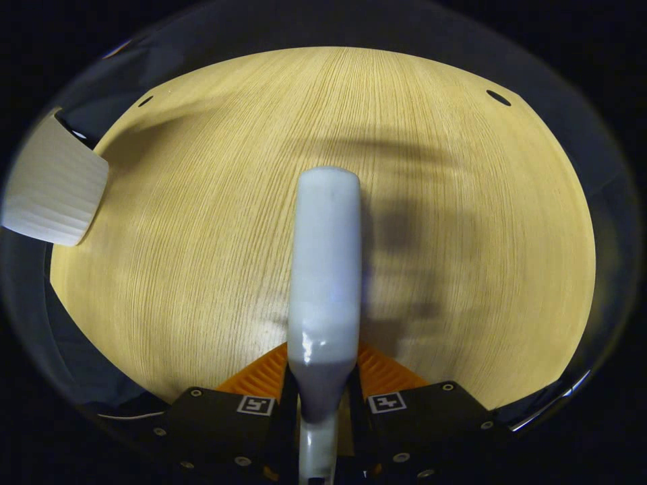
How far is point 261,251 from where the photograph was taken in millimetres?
150

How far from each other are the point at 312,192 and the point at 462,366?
19.3cm

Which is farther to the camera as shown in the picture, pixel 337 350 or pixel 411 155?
pixel 411 155

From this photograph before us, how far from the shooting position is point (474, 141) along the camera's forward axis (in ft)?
0.554

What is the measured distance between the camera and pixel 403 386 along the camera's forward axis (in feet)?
0.252

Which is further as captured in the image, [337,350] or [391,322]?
[391,322]

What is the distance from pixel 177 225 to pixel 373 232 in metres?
0.168

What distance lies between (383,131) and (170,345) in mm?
299

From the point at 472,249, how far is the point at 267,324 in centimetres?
16.9

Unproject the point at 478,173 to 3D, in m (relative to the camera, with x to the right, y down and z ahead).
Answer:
(0.152, -0.077, 0.160)

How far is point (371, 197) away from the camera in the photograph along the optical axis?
0.520 ft

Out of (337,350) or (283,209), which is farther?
(283,209)

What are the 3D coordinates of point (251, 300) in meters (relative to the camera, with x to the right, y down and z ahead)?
(-0.052, 0.047, 0.143)

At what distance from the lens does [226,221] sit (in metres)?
0.157

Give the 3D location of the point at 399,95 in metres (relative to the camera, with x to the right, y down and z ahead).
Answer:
(0.093, -0.198, 0.188)

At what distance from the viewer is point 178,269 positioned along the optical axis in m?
0.152

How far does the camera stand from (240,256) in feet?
0.493

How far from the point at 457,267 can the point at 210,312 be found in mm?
195

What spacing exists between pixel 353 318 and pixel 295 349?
0.036 m

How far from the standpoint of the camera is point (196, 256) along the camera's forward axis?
153mm

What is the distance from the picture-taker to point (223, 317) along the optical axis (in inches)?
5.58
